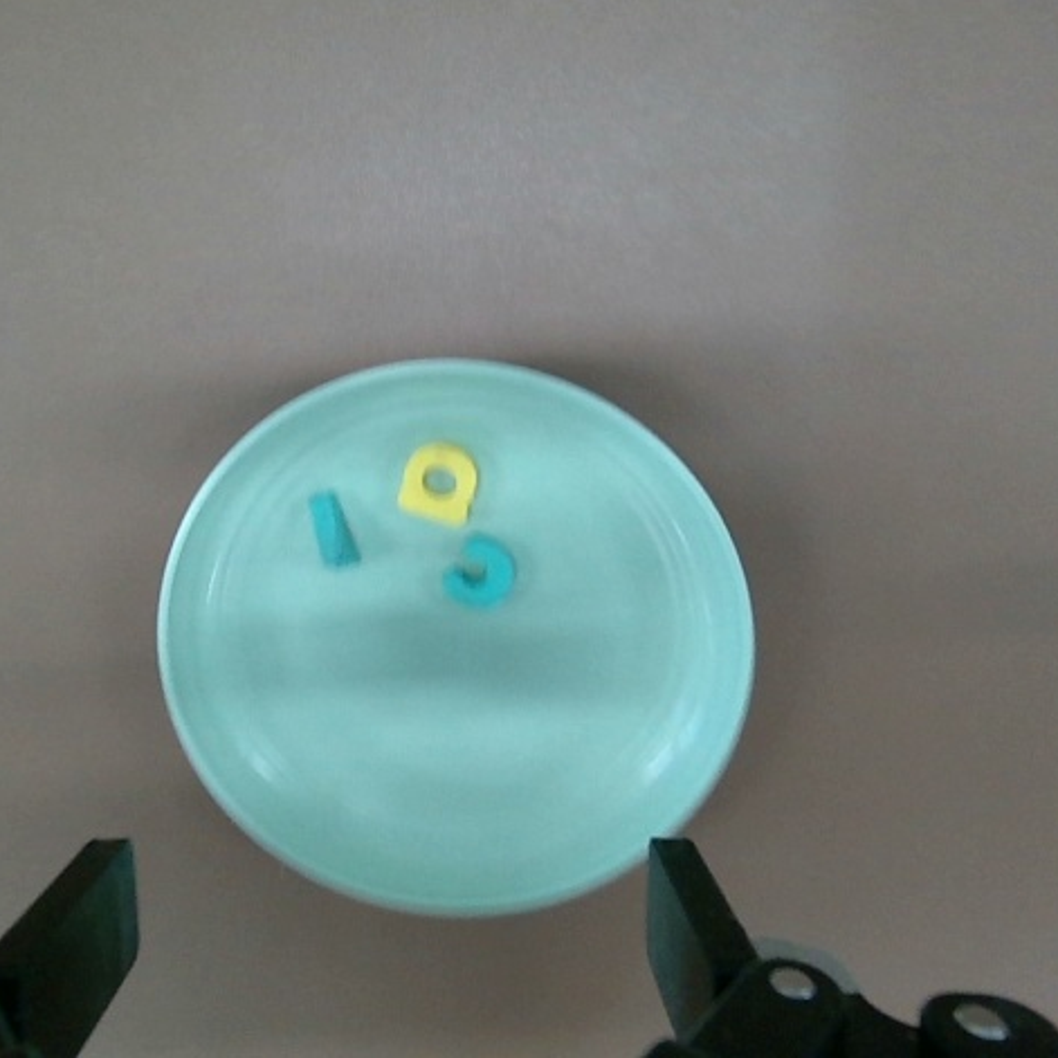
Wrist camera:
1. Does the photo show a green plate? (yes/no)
Yes
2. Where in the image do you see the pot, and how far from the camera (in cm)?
I can't spot any pot.
